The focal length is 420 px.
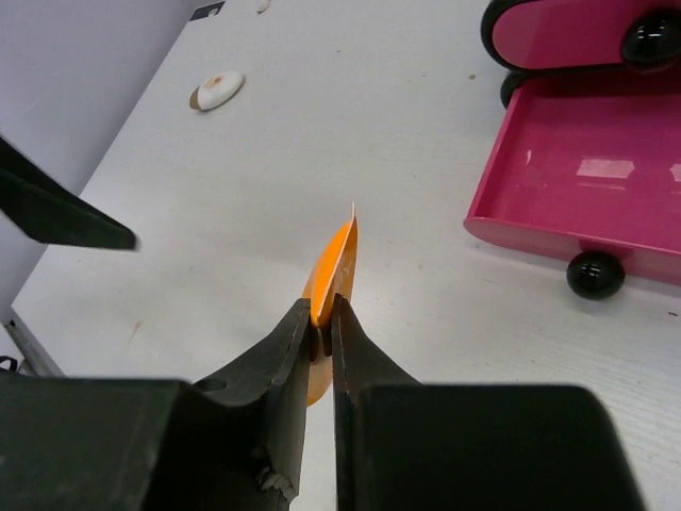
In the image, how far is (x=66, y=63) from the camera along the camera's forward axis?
29.85 inches

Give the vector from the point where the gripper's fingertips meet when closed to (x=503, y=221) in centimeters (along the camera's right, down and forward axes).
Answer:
(11.1, -4.2, 11.9)

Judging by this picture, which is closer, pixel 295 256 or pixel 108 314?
pixel 295 256

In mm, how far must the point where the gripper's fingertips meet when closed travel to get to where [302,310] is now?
20

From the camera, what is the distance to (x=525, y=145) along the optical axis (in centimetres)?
31.8

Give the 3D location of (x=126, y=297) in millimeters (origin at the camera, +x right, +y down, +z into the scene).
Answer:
(-290, 48, 559)

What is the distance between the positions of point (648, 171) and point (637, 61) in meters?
0.084

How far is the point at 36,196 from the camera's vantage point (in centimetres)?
20.9

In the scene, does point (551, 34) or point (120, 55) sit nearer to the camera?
point (551, 34)

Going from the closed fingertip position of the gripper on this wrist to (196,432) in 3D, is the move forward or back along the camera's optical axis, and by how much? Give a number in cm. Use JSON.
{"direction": "back", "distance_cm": 10.6}

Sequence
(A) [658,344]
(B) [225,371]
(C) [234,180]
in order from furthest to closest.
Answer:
(C) [234,180], (A) [658,344], (B) [225,371]

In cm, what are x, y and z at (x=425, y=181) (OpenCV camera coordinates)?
(7.6, -7.2, 37.5)

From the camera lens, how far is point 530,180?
1.020ft

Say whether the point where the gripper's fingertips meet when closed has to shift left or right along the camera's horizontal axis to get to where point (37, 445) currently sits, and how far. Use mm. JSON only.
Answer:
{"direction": "left", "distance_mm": 16}

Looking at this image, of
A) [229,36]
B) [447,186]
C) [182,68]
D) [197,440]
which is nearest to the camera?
[197,440]

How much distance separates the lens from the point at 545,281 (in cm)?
28.5

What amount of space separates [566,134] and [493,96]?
0.297 ft

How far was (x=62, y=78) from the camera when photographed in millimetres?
759

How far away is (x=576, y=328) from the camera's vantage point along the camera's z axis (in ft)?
0.864

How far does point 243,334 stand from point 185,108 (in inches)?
18.71

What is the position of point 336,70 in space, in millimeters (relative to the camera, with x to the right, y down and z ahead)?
(-5, -238, 517)

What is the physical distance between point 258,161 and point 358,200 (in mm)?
182

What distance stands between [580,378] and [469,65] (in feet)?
0.997

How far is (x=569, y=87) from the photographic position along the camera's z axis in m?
0.315

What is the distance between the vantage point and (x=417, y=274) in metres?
0.340

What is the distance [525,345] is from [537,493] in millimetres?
272

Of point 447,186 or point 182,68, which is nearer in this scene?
point 447,186
